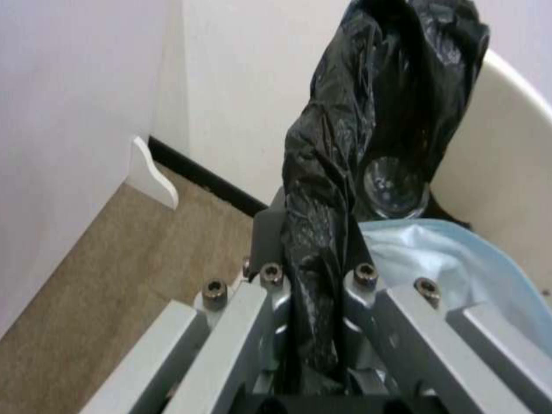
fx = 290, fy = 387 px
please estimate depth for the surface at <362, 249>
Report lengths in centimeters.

The camera is 10.3 centimeters from the surface at <362, 249>.

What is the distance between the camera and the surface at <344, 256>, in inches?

Depth: 3.9 inches.

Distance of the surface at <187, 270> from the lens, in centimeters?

Estimated at 67.6 centimeters.

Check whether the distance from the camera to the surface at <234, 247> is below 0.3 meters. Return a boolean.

False

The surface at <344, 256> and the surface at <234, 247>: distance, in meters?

Straight line: 0.700 meters.

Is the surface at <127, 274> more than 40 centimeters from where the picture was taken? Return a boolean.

True

